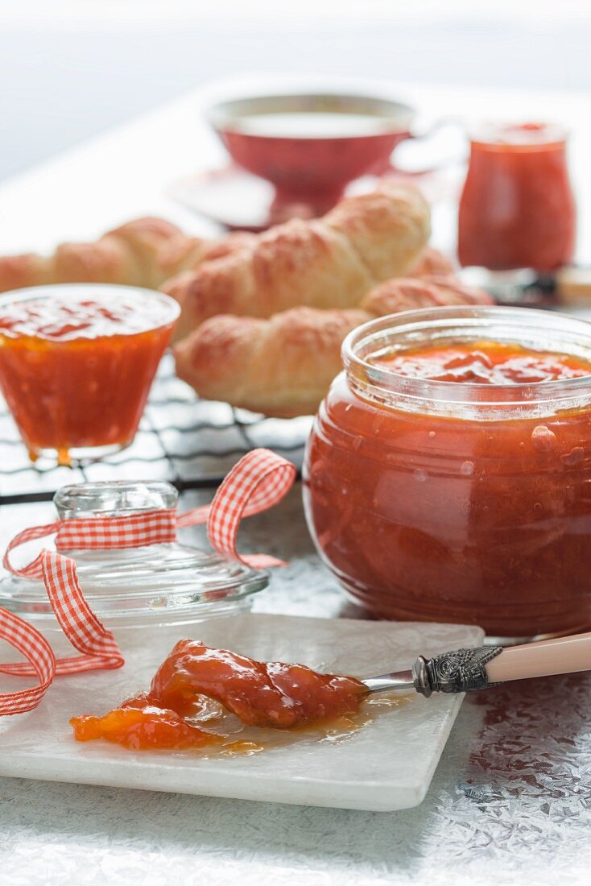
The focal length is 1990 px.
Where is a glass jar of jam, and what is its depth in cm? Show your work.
Position in the image: (517, 200)
Edge pixels: (513, 267), (522, 125)
Apparent size = √((522 - 513)² + (267 - 125)²) = 142 px
True size ≈ 7.2 cm
Distance from the camera = focal length × true size / apparent size = 1990 × 7.2 / 142 = 100.9 cm
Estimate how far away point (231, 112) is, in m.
1.152
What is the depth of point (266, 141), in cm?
108.9
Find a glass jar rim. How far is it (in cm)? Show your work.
Position in the image: (519, 134)
Edge pixels: (468, 134), (569, 134)
Apparent size = 569 - 468 = 101 px
True size ≈ 5.2 cm
Distance from the camera = focal length × true size / apparent size = 1990 × 5.2 / 101 = 102.5 cm
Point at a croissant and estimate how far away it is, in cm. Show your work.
Position in the image: (294, 348)
Edge pixels: (191, 382), (480, 290)
Apparent size = √((480 - 191)² + (382 - 290)²) = 303 px
True size ≈ 12.6 cm
Distance from the camera = focal length × true size / apparent size = 1990 × 12.6 / 303 = 82.8 cm
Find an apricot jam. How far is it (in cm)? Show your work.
Position in the image: (227, 688)
Edge pixels: (70, 722), (365, 688)
Apparent size = √((365 - 70)² + (722 - 688)²) = 297 px
True size ≈ 9.4 cm
Distance from the camera = focal length × true size / apparent size = 1990 × 9.4 / 297 = 63.0 cm
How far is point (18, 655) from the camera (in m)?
0.672
